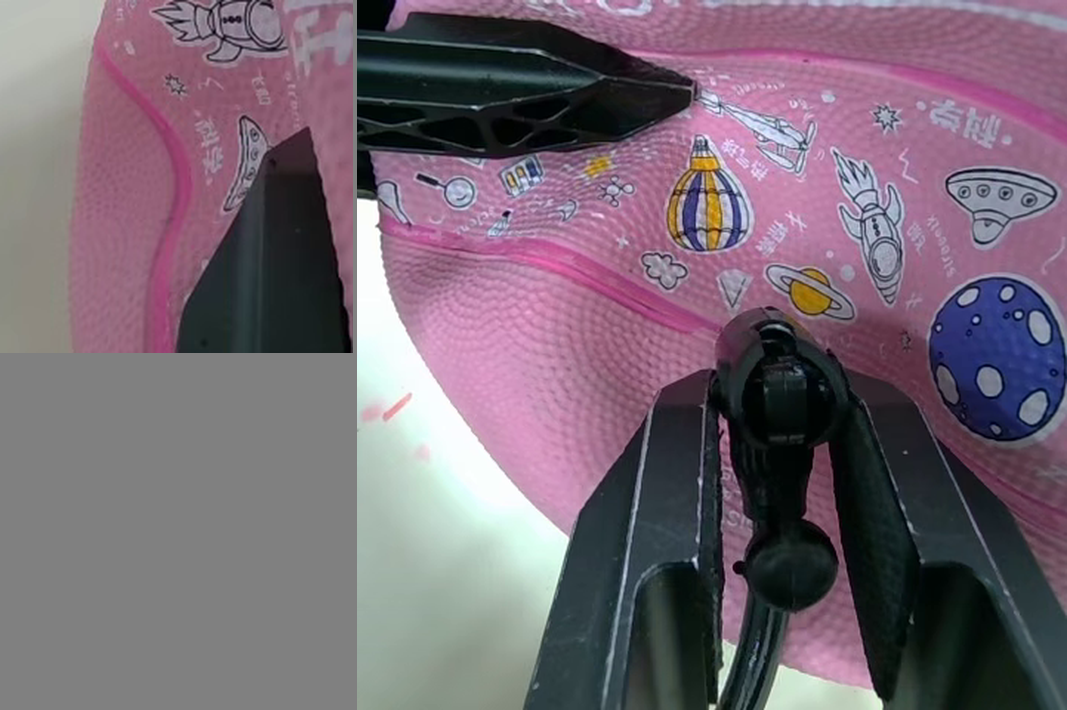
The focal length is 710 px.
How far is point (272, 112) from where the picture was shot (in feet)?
0.40

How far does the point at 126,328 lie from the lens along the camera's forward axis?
0.12 meters

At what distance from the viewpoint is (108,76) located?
0.470 feet

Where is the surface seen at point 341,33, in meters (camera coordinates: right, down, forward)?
(0.015, -0.013, 0.061)

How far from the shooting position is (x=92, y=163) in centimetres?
15.0

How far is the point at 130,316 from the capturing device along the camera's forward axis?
0.409 feet

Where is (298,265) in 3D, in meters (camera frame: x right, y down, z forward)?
(0.011, 0.008, 0.062)

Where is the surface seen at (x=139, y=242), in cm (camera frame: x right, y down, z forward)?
(-0.6, 1.1, 13.3)

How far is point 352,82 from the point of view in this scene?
61 mm

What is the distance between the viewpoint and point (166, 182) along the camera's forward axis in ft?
0.44

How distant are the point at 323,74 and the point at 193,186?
69mm

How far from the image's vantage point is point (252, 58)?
0.407ft

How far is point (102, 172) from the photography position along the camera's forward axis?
147 mm
